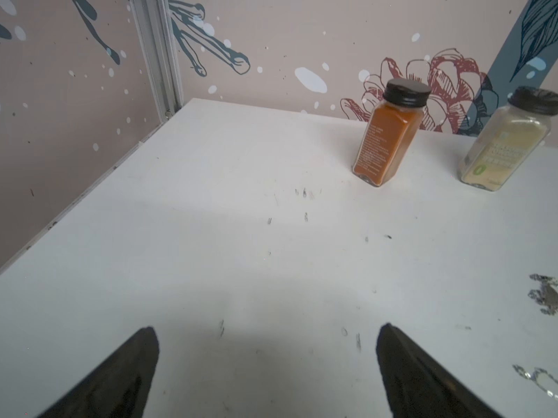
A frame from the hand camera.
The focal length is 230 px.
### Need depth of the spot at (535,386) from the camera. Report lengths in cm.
Approximately 16.7 cm.

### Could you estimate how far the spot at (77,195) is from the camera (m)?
Approximately 0.304 m.

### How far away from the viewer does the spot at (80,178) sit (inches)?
Looks like 12.0 in.

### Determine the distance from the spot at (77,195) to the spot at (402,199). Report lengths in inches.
It's about 16.6 in.

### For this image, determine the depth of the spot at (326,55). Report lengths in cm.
Estimated at 40.0 cm.

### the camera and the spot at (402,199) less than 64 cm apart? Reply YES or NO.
YES

